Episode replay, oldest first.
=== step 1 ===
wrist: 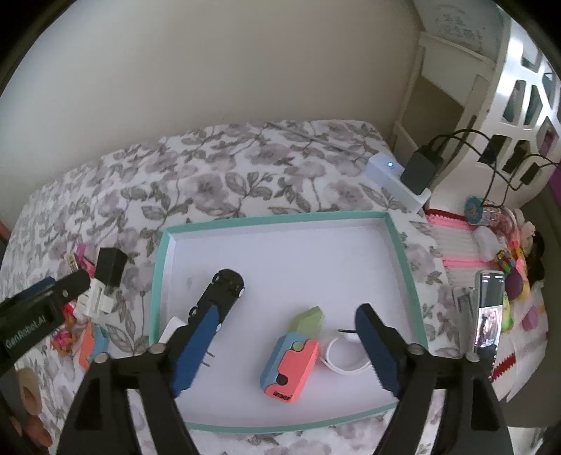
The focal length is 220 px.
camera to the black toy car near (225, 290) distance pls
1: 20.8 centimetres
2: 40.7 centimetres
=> 1: 20.8 centimetres
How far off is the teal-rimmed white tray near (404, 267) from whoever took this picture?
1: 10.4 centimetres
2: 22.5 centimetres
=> 2: 22.5 centimetres
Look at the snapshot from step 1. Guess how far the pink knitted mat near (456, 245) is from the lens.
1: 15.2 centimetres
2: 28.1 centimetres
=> 2: 28.1 centimetres
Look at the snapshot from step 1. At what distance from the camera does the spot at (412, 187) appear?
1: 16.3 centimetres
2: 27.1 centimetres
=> 2: 27.1 centimetres
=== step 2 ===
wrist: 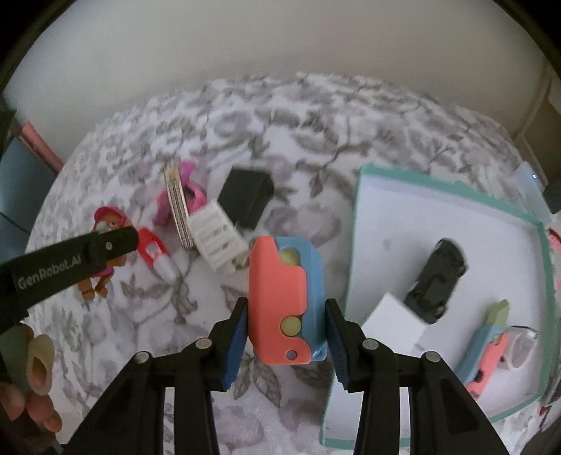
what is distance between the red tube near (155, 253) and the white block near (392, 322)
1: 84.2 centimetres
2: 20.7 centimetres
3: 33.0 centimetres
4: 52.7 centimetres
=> 2: 20.7 centimetres
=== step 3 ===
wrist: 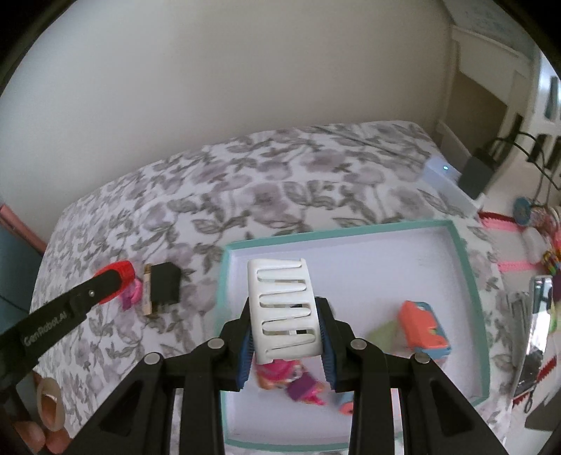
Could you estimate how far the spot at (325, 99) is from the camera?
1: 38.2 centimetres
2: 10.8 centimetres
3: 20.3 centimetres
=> 1: 38.2 centimetres
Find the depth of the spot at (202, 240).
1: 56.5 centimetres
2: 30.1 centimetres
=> 2: 30.1 centimetres
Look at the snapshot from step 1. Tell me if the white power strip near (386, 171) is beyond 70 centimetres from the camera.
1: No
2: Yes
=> 1: No
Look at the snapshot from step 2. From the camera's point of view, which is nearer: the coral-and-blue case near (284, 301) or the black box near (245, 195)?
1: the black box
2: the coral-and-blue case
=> 2: the coral-and-blue case
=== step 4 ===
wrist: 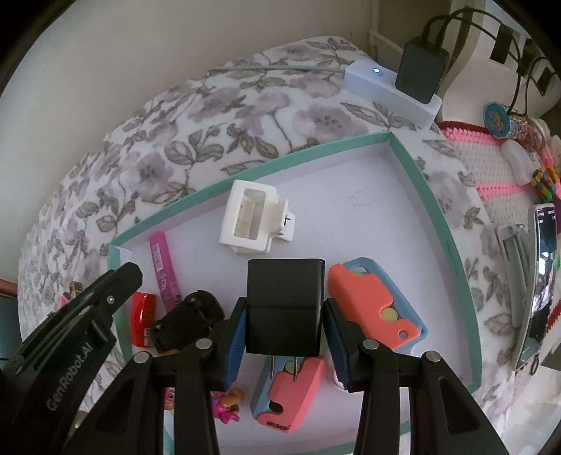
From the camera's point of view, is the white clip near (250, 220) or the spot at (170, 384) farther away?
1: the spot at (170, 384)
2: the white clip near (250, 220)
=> 2: the white clip near (250, 220)
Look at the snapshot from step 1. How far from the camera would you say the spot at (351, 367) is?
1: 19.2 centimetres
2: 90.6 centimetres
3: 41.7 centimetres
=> 1: 19.2 centimetres
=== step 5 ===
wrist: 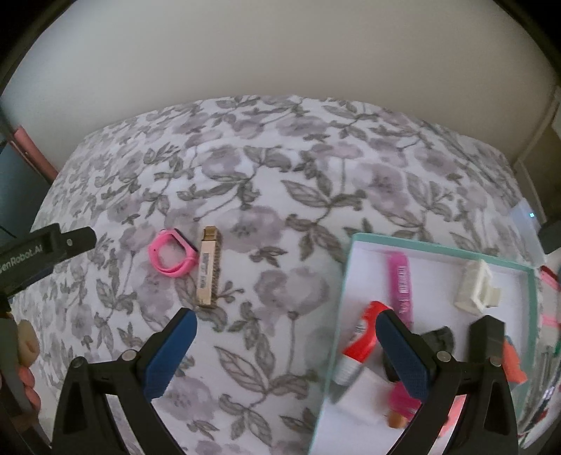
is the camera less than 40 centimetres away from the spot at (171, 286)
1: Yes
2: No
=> 1: Yes
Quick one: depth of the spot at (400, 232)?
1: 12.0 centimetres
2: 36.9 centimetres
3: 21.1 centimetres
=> 3: 21.1 centimetres
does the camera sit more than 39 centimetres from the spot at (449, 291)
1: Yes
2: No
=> 2: No
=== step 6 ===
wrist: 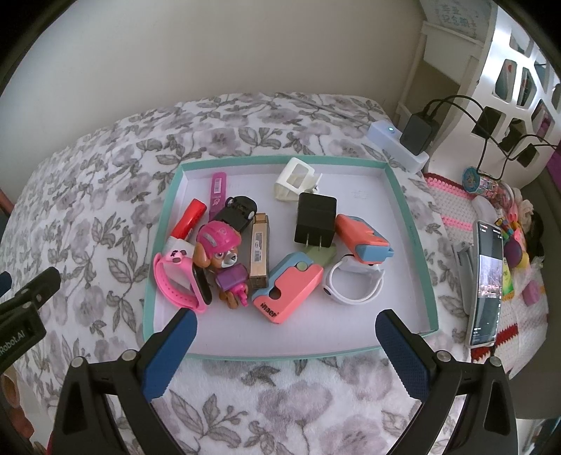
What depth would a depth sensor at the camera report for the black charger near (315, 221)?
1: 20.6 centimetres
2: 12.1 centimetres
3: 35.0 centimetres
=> 1: 20.6 centimetres
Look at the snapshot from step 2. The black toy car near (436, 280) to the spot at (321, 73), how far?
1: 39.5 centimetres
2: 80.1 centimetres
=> 1: 39.5 centimetres
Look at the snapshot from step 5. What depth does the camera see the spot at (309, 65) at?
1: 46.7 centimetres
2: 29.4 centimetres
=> 2: 29.4 centimetres
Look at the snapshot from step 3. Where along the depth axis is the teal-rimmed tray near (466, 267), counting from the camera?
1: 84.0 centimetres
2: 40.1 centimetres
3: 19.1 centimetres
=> 3: 19.1 centimetres
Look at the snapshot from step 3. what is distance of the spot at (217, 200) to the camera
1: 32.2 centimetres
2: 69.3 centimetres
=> 1: 32.2 centimetres
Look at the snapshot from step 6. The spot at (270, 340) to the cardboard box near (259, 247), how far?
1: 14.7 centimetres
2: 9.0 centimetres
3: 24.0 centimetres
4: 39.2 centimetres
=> 2: 9.0 centimetres
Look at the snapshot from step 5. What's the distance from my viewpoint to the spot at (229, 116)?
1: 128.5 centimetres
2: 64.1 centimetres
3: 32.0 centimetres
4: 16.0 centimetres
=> 3: 32.0 centimetres
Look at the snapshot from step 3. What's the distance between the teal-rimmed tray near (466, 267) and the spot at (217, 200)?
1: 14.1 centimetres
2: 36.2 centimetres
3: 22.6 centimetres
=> 2: 36.2 centimetres
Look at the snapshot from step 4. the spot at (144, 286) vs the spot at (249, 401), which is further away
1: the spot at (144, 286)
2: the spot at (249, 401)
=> 1: the spot at (144, 286)
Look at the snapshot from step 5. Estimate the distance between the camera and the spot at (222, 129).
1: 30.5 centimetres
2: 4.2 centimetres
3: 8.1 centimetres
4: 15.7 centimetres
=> 1: 30.5 centimetres
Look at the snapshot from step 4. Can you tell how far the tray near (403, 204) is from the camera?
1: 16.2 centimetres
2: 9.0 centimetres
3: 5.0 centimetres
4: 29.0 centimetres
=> 1: 16.2 centimetres
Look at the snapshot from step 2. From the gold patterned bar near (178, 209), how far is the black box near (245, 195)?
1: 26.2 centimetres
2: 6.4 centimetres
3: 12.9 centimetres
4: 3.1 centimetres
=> 2: 6.4 centimetres
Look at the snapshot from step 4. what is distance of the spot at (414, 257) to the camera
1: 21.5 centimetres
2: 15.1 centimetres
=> 2: 15.1 centimetres
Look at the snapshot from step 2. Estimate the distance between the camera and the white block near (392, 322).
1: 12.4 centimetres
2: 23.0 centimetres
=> 1: 12.4 centimetres
